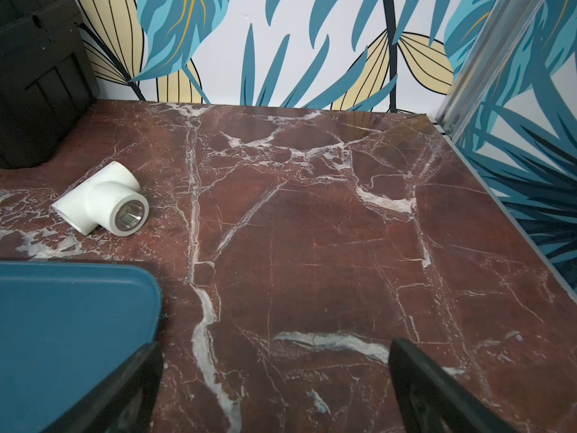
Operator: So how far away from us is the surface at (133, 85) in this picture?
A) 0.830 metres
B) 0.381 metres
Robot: B
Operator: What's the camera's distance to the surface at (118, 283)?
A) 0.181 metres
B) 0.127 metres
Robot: A
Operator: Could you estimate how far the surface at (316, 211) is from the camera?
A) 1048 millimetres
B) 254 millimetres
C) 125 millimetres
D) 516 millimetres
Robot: B
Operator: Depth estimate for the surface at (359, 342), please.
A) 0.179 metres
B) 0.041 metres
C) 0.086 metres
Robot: A
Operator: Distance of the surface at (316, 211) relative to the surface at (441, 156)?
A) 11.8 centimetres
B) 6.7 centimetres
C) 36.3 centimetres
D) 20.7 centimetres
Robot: D
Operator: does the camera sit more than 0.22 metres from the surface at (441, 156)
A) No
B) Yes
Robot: B
